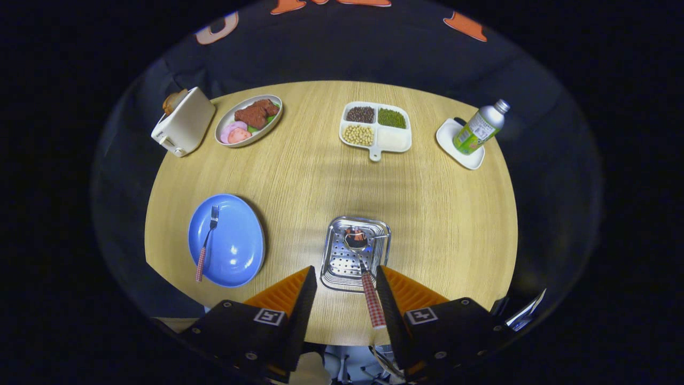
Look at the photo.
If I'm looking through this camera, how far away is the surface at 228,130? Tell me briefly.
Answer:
It's about 33.8 centimeters away.
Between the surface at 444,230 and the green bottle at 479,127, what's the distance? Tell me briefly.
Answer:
Somewhere around 22.8 centimeters.
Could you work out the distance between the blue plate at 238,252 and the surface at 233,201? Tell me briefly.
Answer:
About 11.0 centimeters, straight-line.
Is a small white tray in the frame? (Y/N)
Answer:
Y
